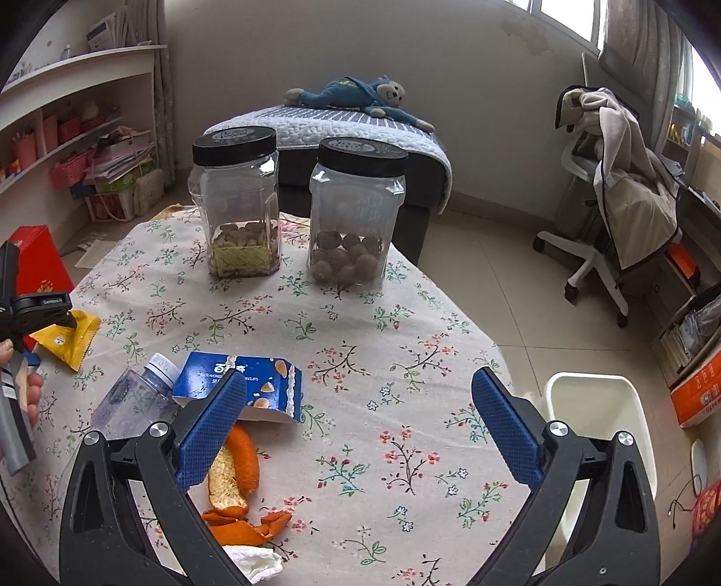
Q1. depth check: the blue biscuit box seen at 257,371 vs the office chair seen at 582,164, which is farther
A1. The office chair.

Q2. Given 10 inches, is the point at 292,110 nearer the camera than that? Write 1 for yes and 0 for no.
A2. 0

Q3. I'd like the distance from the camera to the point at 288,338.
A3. 10.4 inches.

